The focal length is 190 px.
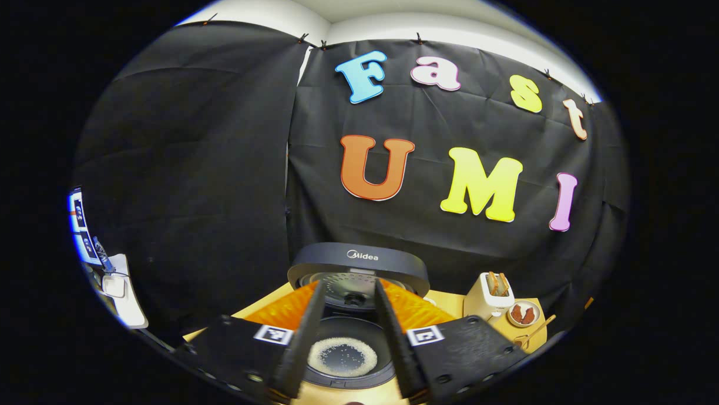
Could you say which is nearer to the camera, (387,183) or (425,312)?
(425,312)

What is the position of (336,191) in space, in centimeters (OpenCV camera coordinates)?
(-9.8, -5.2, 80.8)

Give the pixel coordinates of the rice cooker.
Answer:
(349,353)

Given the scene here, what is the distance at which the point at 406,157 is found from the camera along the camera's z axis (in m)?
0.705

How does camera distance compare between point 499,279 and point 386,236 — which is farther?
point 386,236

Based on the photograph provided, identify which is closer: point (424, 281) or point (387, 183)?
point (424, 281)

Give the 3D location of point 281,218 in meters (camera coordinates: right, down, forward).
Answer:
(-0.396, 0.094, 0.886)

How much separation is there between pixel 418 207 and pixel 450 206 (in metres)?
0.130

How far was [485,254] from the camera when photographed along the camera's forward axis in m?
0.634

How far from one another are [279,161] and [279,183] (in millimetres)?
119

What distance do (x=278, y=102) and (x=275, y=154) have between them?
288 mm

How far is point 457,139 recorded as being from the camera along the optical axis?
2.071ft

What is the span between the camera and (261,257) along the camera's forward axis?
82.6 centimetres

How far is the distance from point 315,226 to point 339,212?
0.171 meters

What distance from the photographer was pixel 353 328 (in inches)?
13.27

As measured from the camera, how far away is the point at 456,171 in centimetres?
65.3

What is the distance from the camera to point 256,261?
805 mm

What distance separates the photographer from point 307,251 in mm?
232
